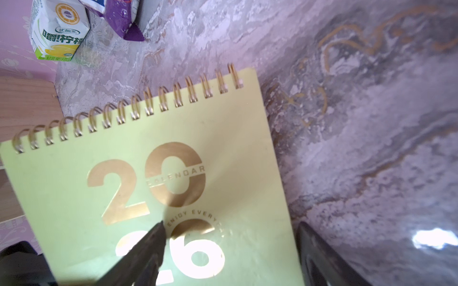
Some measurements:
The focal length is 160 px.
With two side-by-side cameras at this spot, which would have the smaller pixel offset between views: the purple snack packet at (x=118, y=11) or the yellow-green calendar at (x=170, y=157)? the purple snack packet
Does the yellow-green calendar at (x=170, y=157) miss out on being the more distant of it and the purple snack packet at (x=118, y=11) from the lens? yes
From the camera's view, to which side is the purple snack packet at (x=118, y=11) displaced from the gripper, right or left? left
